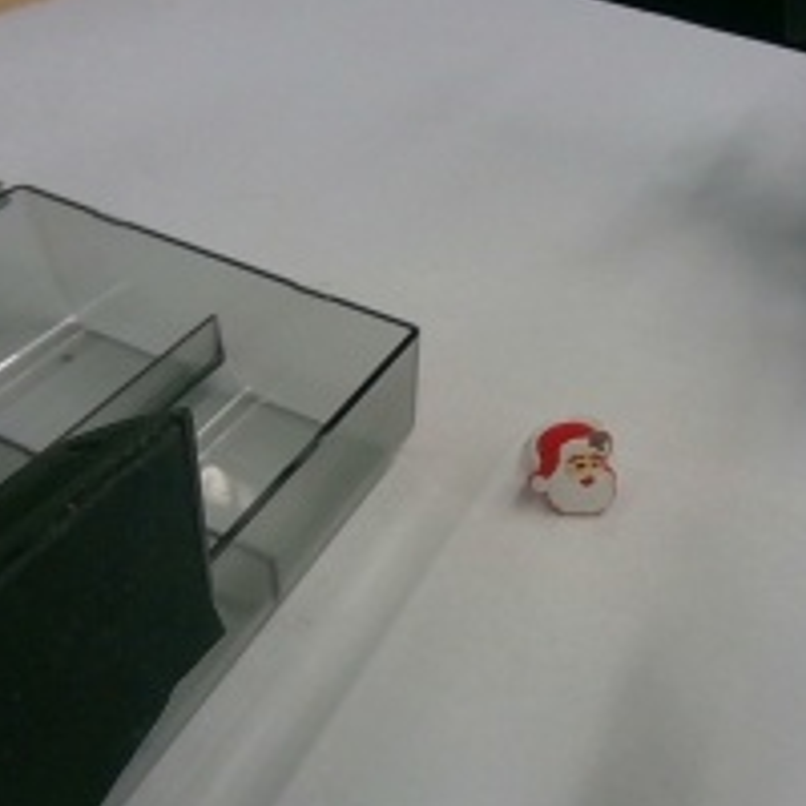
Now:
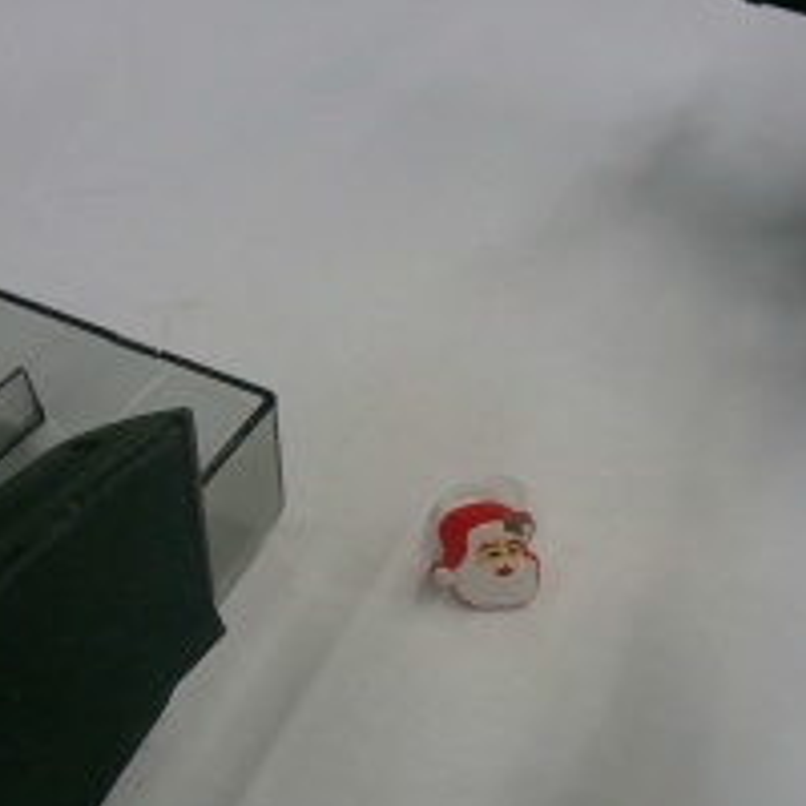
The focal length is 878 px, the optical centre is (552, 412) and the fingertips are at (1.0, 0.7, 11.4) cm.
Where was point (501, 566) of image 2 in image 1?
[585, 476]
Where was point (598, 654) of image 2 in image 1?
[661, 554]
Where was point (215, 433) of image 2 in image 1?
[365, 363]
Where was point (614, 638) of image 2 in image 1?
[674, 543]
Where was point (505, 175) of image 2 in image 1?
[583, 186]
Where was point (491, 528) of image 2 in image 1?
[578, 444]
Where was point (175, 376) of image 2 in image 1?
[339, 316]
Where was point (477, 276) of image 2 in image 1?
[561, 264]
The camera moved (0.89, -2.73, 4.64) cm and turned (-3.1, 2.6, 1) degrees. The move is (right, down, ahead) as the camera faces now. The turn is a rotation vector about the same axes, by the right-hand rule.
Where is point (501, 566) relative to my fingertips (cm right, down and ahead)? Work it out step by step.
Match in image 1: (585, 476)
Lens distortion: small
Corrected for the turn = (585, 476) rotated by (3.1, -2.6, -1) degrees = (546, 428)
Shift in y = 428 − 566 = -138 px
Pixels from centre = 428 − 412 = 16 px
Depth = (focal length × move down − pixels from centre × move ahead) / shift = (878 × (-2.73) − 16 × 4.64) / (-138) = (-2396.94 − 74.24) / (-138) = -2471.18 / (-138) = 17.9 cm
Right of the camera = (x − centre x) × depth / focal length = (501 − 552) × 17.9 / 878 = -1.0 cm
Down from the camera = (y − centre y) × depth / focal length = (566 − 412) × 17.9 / 878 = 3.1 cm
From the fingertips = (right, down, depth) − fingertips = (-1.0, 3.1, 17.9) − (1.0, 0.7, 11.4) = (-2.0, 2.4, 6.5) cm
Is that point where the fingertips would close? no
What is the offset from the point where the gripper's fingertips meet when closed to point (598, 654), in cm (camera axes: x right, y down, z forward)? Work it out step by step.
Match in image 1: (661, 554)
Lens distortion: small
Corrected for the turn = (661, 554) rotated by (3.1, -2.6, -1) degrees = (622, 504)
Shift in y = 504 − 654 = -150 px
Pixels from centre = 504 − 412 = 92 px
Depth = (focal length × move down − pixels from centre × move ahead) / shift = (878 × (-2.73) − 92 × 4.64) / (-150) = (-2396.94 − 426.88) / (-150) = -2823.82 / (-150) = 18.8 cm
Right of the camera = (x − centre x) × depth / focal length = (598 − 552) × 18.8 / 878 = 1.0 cm
Down from the camera = (y − centre y) × depth / focal length = (654 − 412) × 18.8 / 878 = 5.2 cm
From the fingertips = (right, down, depth) − fingertips = (1.0, 5.2, 18.8) − (1.0, 0.7, 11.4) = (0.0, 4.5, 7.4) cm
Is that point where the fingertips would close? no
